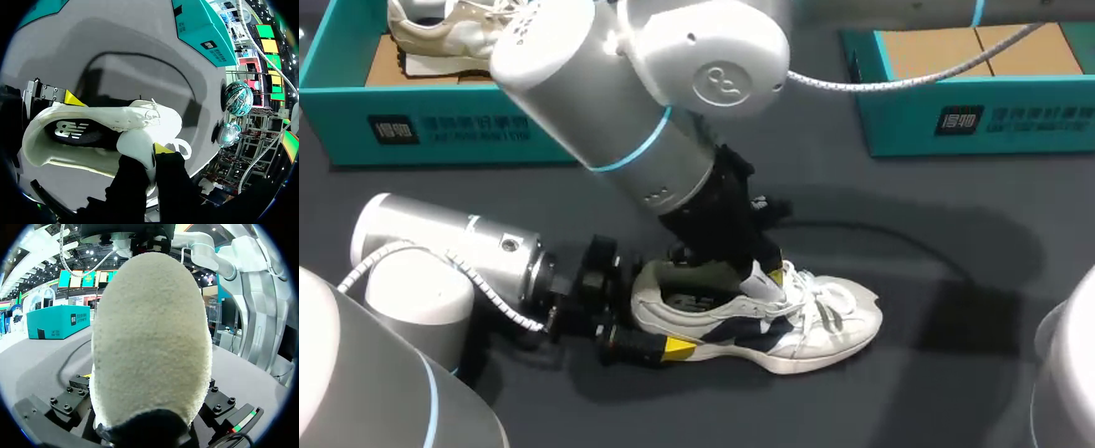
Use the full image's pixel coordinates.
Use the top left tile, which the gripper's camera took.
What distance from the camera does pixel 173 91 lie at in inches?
10.86

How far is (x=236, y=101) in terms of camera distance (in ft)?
1.368

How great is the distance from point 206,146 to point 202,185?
2.809 meters

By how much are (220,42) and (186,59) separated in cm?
15.8

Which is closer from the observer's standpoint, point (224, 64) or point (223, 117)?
point (224, 64)

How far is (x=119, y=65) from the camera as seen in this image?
189mm

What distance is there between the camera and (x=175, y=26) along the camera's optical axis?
0.270m

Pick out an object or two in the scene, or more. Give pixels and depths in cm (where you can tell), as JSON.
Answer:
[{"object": "white tongue", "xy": [135, 140]}, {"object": "shoe", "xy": [40, 140]}, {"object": "dark insole", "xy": [75, 133], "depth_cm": 11.4}]

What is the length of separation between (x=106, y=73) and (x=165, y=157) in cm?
18.1

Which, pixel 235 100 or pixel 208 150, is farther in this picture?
pixel 208 150

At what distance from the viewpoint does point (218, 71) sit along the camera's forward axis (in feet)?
1.590

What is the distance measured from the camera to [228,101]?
1.564 feet

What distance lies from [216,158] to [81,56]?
297.7 centimetres

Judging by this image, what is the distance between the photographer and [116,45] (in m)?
0.178

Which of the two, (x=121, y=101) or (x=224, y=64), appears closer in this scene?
(x=121, y=101)

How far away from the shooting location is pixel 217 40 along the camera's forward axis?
230 mm

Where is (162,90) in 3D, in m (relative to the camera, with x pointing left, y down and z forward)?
(-0.029, -0.045, 0.254)

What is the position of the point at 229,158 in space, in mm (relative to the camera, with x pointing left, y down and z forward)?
(-1779, 1175, 1518)
